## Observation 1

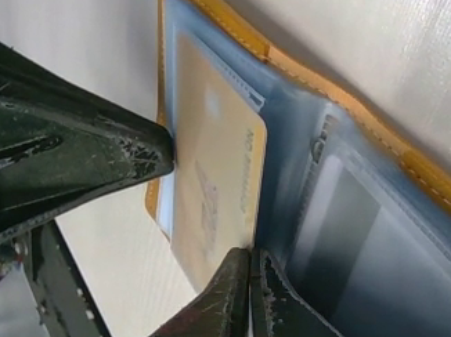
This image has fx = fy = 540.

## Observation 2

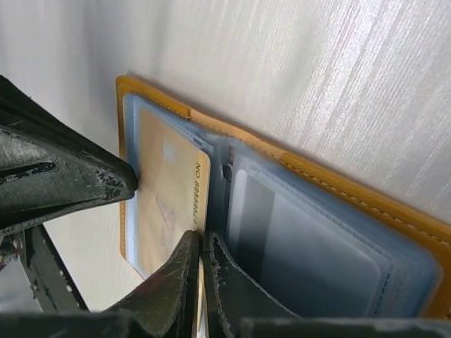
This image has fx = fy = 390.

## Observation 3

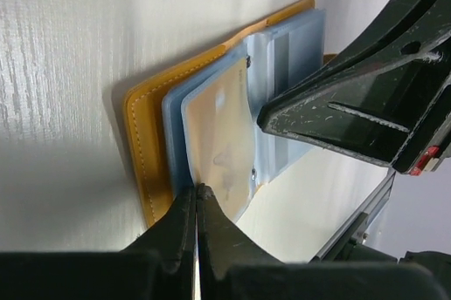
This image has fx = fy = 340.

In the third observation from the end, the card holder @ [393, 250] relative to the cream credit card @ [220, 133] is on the right.
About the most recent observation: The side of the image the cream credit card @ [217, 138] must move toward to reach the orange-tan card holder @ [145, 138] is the left.
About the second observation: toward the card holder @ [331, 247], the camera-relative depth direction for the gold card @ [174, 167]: closer
